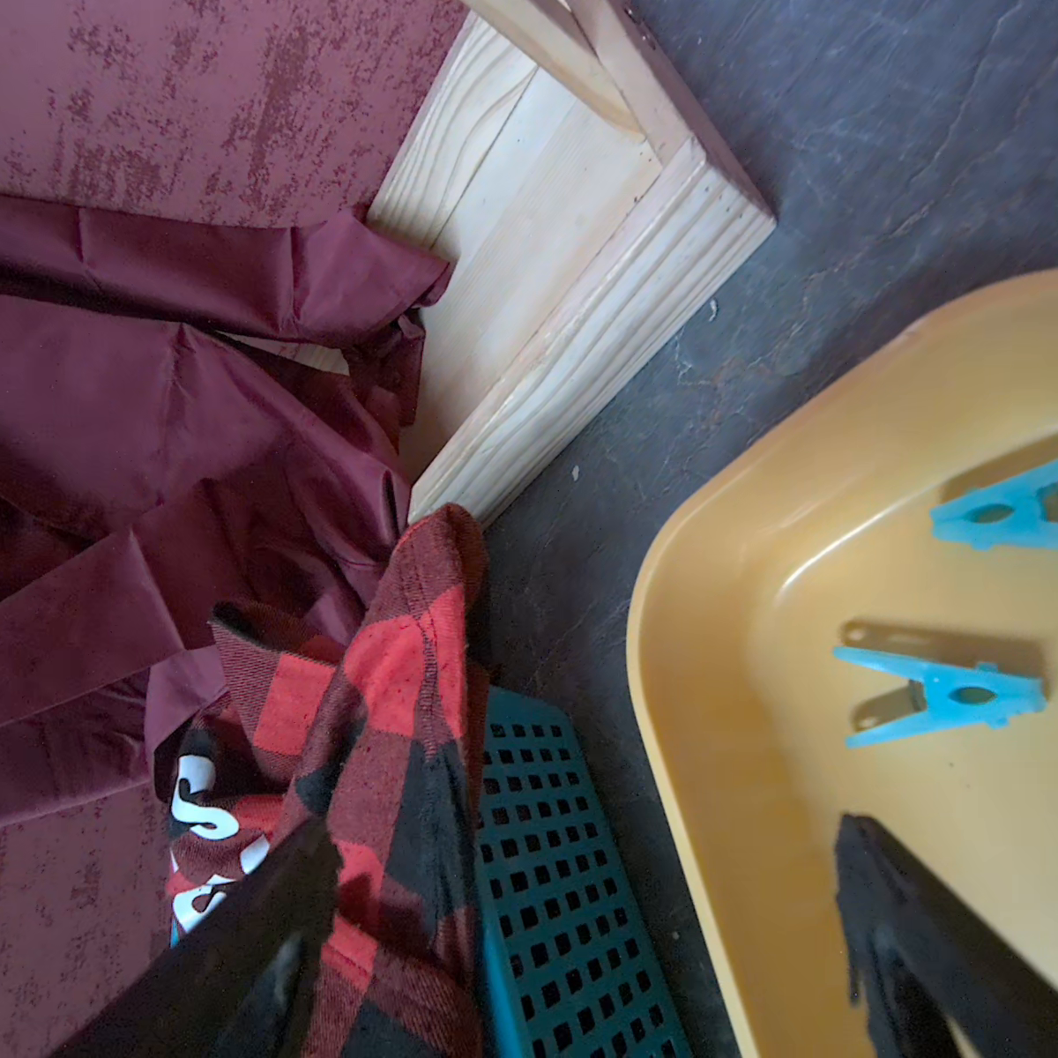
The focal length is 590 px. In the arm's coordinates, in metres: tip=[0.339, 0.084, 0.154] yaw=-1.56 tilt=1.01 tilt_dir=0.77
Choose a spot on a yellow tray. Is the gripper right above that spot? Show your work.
Yellow tray: pixel (824, 548)
Spot straight below the gripper: (910, 755)
Offset right in the picture: about -0.020 m
Offset up in the picture: about 0.062 m
Picture right, in the arm's axes = (cos(yaw), sin(yaw)) = (cos(-1.56), sin(-1.56)) = (0.011, -1.000)
Picture up, in the arm's axes = (-sin(yaw), cos(yaw)) = (1.000, 0.011)
Move = offset right * picture right + offset up * picture up = -0.020 * (0.011, -1.000) + 0.062 * (1.000, 0.011) = (0.062, 0.021) m
New position = tip + move = (0.339, 0.084) + (0.062, 0.021) = (0.401, 0.105) m
Distance to move = sqrt(0.062^2 + 0.021^2) = 0.065 m
Lined up (within 0.02 m)? 0.065 >= 0.02, so no
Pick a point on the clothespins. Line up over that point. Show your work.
Clothespins: pixel (943, 694)
Spot straight below the gripper: (910, 755)
Offset right in the picture: about 0.014 m
Offset up in the picture: about 0.018 m
Picture right, in the arm's axes = (cos(yaw), sin(yaw)) = (cos(-1.56), sin(-1.56)) = (0.011, -1.000)
Picture up, in the arm's axes = (-sin(yaw), cos(yaw)) = (1.000, 0.011)
Move = offset right * picture right + offset up * picture up = 0.014 * (0.011, -1.000) + 0.018 * (1.000, 0.011) = (0.018, -0.014) m
New position = tip + move = (0.339, 0.084) + (0.018, -0.014) = (0.357, 0.070) m
Distance to move = sqrt(0.018^2 + (-0.014)^2) = 0.023 m
Lined up before moving (within 0.02 m)? 0.023 >= 0.02, so no
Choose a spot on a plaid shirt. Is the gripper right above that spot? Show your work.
Plaid shirt: pixel (401, 659)
Spot straight below the gripper: (910, 755)
Offset right in the picture: about -0.108 m
Offset up in the picture: about 0.026 m
Picture right, in the arm's axes = (cos(yaw), sin(yaw)) = (cos(-1.56), sin(-1.56)) = (0.011, -1.000)
Picture up, in the arm's axes = (-sin(yaw), cos(yaw)) = (1.000, 0.011)
Move = offset right * picture right + offset up * picture up = -0.108 * (0.011, -1.000) + 0.026 * (1.000, 0.011) = (0.025, 0.108) m
New position = tip + move = (0.339, 0.084) + (0.025, 0.108) = (0.364, 0.192) m
Distance to move = sqrt(0.025^2 + 0.108^2) = 0.111 m
Lined up (within 0.02 m)? 0.111 >= 0.02, so no
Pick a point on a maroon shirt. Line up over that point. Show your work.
Maroon shirt: pixel (18, 385)
Spot straight below the gripper: (910, 755)
Offset right in the picture: about -0.385 m
Offset up in the picture: about 0.168 m
Picture right, in the arm's axes = (cos(yaw), sin(yaw)) = (cos(-1.56), sin(-1.56)) = (0.011, -1.000)
Picture up, in the arm's axes = (-sin(yaw), cos(yaw)) = (1.000, 0.011)
Move = offset right * picture right + offset up * picture up = -0.385 * (0.011, -1.000) + 0.168 * (1.000, 0.011) = (0.164, 0.387) m
New position = tip + move = (0.339, 0.084) + (0.164, 0.387) = (0.503, 0.471) m
Distance to move = sqrt(0.164^2 + 0.387^2) = 0.420 m
Lined up before moving (within 0.02 m)? 0.420 >= 0.02, so no
